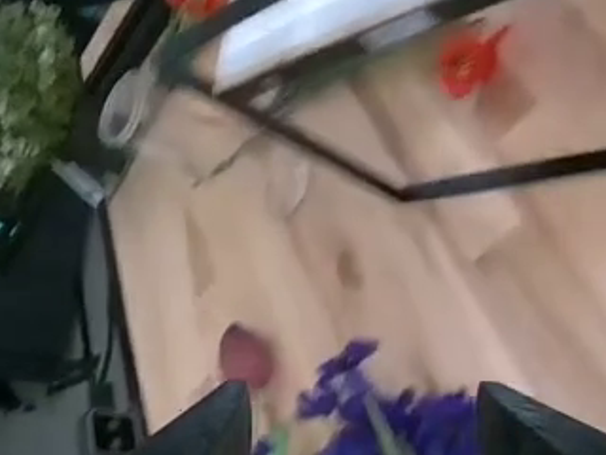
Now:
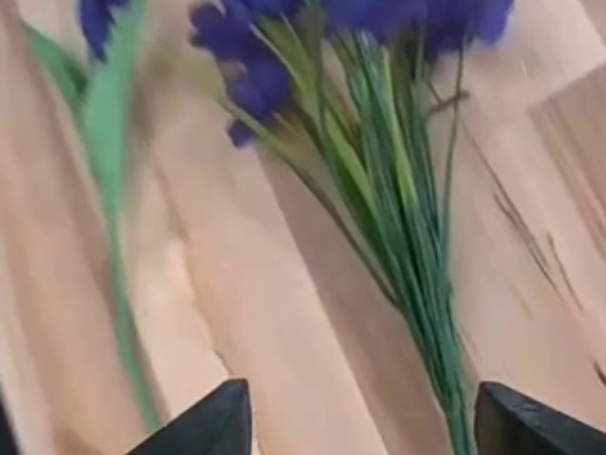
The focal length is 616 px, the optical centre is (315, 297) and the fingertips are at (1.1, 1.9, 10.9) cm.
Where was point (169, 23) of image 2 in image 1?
[304, 454]
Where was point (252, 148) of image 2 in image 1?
out of view
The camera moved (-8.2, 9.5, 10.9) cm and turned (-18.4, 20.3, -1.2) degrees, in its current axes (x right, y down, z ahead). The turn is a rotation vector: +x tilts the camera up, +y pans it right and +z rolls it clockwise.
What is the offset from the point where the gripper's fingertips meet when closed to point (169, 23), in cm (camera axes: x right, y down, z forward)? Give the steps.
Match in image 1: (304, 454)
Lens distortion: small
With the camera's turn undone = (304, 454) rotated by (18.4, -20.3, 1.2) degrees = (75, 252)
Shift in y = 252 - 23 = 229 px
Pixels from centre = 252 - 297 = -45 px
Depth = (focal length * move down - pixels from centre * move ahead) / shift = (616 * 9.5 - (-45) * 10.9) / 229 = (5852 - (-490.5)) / 229 = 6342.5 / 229 = 27.7 cm
Right of the camera = (x - centre x) * depth / focal length = (169 - 315) * 27.7 / 616 = -6.6 cm
Down from the camera = (y - centre y) * depth / focal length = (23 - 297) * 27.7 / 616 = -12.3 cm
Offset = (right, down, depth) - fingertips = (-6.6, -12.3, 27.7) - (1.1, 1.9, 10.9) = (-7.7, -14.2, 16.8) cm
Would the fingertips close on that exact spot? no
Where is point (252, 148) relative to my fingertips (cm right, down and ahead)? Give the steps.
Match in image 1: out of view, so can't triangulate
Depth ~ 26.5 cm
Right of the camera = (x - centre x) * depth / focal length = (252 - 315) * 26.5 / 616 = -2.7 cm
Down from the camera = (y - centre y) * depth / focal length = (148 - 297) * 26.5 / 616 = -6.4 cm
Offset = (right, down, depth) - fingertips = (-2.7, -6.4, 26.5) - (1.1, 1.9, 10.9) = (-3.8, -8.3, 15.6) cm
Would the fingertips close on that exact spot? no
